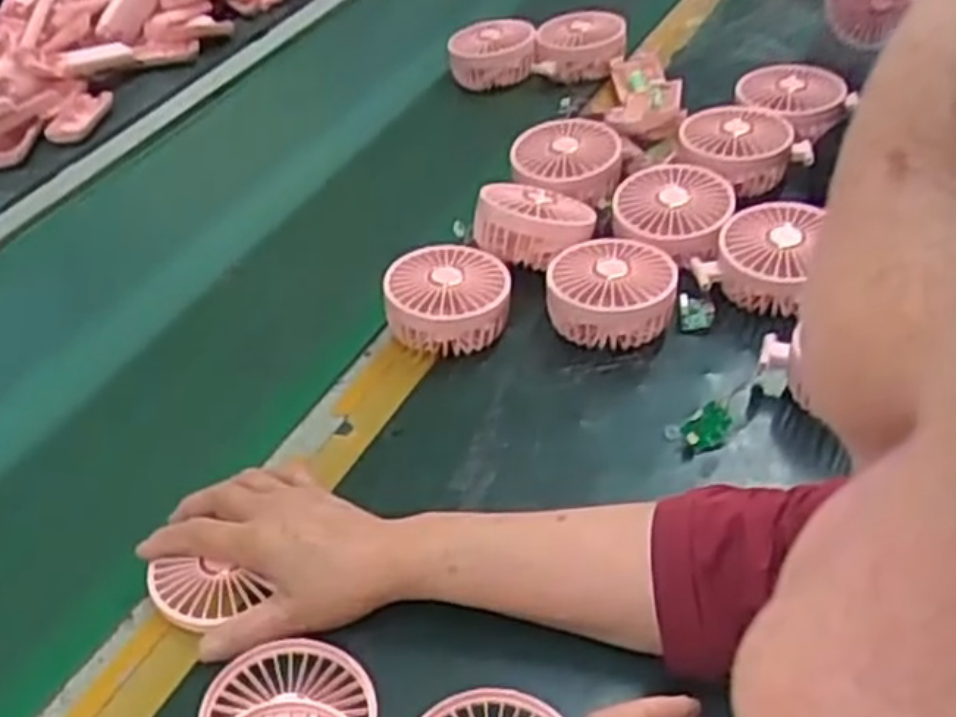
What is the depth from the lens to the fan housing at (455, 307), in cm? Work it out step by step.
Edges: (382, 294), (511, 294)
True span parallel to the image plane ~ 9.3 cm
Span in the image = 511 - 382 = 129 px
Focal length ~ 1010 px
Depth = focal length * true span / span in the image = 1010 * 9.3 / 129 = 72.8 cm
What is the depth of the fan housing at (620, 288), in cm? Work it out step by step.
Edges: (544, 295), (677, 295)
True span parallel to the image plane ~ 9.4 cm
Span in the image = 677 - 544 = 133 px
Depth = focal length * true span / span in the image = 1010 * 9.4 / 133 = 71.4 cm
